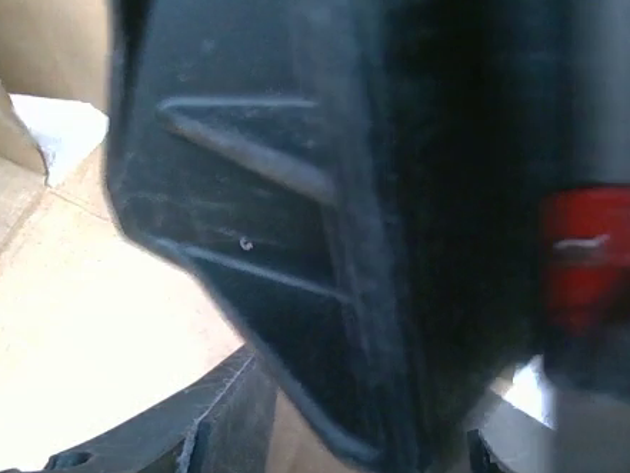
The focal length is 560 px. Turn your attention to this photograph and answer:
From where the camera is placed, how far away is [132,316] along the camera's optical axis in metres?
0.156

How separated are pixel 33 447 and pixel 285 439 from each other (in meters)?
0.061

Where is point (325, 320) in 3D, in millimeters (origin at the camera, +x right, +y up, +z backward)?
(1, -9, -59)

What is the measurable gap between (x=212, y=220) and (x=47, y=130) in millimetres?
118

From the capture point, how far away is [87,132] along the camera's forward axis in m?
0.169

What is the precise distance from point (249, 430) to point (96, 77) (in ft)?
0.360

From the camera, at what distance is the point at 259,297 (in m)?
0.066

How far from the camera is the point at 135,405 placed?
14.8 cm

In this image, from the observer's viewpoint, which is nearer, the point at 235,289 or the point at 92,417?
the point at 235,289

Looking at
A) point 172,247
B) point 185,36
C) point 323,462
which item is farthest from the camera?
point 323,462

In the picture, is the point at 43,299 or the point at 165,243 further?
the point at 43,299

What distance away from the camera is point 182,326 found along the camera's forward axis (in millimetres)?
157

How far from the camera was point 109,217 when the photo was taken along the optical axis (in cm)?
16.4

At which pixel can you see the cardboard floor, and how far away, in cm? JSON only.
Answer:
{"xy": [40, 327], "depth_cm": 15.3}

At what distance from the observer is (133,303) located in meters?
0.157

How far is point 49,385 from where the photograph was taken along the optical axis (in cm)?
14.9

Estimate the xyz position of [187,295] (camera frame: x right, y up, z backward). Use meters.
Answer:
(-0.035, -0.017, -0.160)

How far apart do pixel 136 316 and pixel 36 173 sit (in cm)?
4.9
